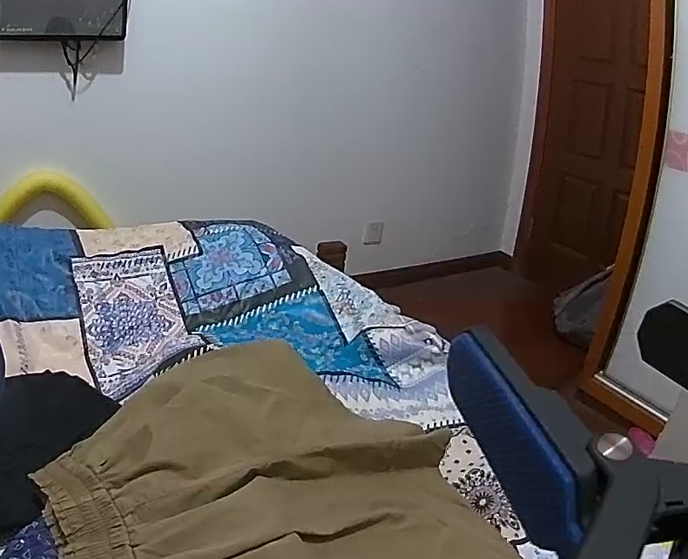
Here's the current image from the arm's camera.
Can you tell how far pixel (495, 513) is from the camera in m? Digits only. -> 0.52
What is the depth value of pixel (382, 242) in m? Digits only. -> 2.24
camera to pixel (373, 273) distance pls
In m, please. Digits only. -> 2.27
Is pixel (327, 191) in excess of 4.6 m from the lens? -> nope
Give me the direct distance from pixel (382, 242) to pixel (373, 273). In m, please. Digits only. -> 0.14
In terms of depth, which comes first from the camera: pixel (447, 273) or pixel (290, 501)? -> pixel (290, 501)
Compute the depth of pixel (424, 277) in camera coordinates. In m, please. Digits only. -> 2.42
